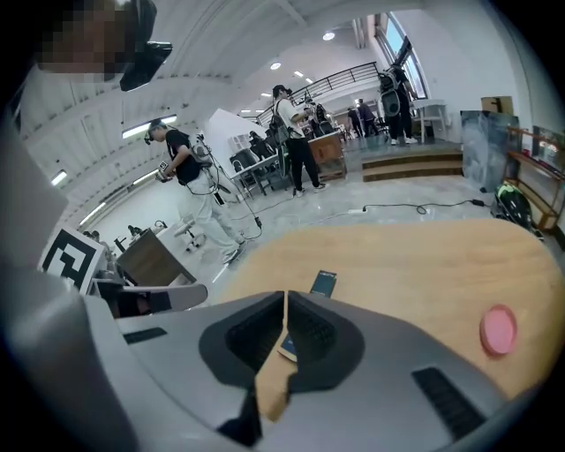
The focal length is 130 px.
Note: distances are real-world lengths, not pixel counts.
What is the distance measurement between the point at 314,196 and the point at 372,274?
178.6cm

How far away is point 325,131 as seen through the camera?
2729mm

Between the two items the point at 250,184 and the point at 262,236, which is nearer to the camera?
the point at 262,236

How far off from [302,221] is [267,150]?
2774 mm

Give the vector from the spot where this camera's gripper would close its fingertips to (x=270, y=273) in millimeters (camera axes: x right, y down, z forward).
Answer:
(-37, 79, 267)

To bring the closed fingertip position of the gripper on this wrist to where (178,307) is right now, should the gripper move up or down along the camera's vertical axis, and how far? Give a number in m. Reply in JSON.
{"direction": "down", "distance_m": 0.040}

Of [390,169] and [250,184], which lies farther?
[250,184]

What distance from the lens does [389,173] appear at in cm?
143.3

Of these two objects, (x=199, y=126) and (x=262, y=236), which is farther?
(x=199, y=126)

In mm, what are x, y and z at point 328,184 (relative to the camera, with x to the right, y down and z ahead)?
(708, -701, 2092)

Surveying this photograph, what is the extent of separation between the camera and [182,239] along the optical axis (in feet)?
8.176

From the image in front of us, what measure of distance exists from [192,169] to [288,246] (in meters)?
1.228

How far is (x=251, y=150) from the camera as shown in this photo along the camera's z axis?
11.804 feet

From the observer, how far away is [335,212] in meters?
1.343

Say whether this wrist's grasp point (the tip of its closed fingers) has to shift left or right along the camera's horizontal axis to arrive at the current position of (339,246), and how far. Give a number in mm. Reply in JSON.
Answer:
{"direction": "right", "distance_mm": 152}

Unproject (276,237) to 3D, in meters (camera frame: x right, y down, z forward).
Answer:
(-0.095, 0.101, 1.412)

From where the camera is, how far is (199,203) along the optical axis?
1152 millimetres

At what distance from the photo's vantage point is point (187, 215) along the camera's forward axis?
213.6cm

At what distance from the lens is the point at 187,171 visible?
1.030 meters

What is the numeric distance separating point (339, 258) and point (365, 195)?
1.396 m

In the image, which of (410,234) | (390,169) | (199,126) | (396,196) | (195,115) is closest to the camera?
(410,234)

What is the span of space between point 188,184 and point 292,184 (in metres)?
2.212

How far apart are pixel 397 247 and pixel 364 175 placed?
1.814 metres

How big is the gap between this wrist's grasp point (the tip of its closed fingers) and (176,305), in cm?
12.5

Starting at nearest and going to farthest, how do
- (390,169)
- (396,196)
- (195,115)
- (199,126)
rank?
1. (396,196)
2. (390,169)
3. (195,115)
4. (199,126)

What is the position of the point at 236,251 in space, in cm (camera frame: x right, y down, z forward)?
(-53.7, 25.6, 138.8)

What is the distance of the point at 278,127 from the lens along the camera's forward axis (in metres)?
1.598
